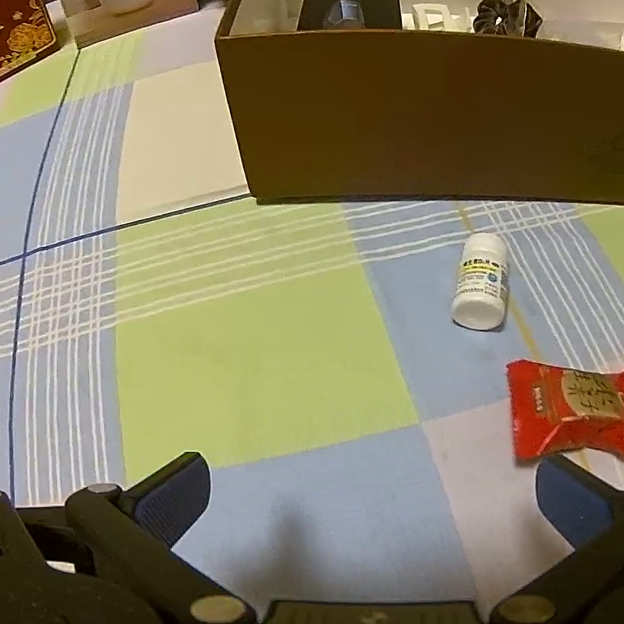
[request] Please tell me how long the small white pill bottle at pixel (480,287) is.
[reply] It measures roughly 53mm.
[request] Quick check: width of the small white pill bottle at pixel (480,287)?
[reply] My estimate is 25mm.
